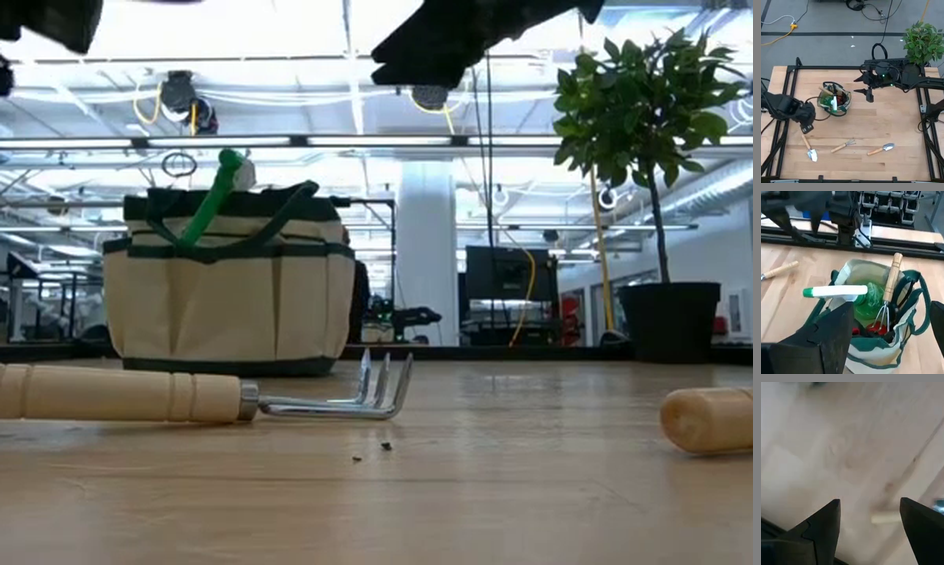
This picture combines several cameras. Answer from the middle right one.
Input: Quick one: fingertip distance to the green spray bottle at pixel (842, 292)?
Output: 15.5 cm.
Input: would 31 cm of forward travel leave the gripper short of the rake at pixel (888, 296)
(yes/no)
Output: No.
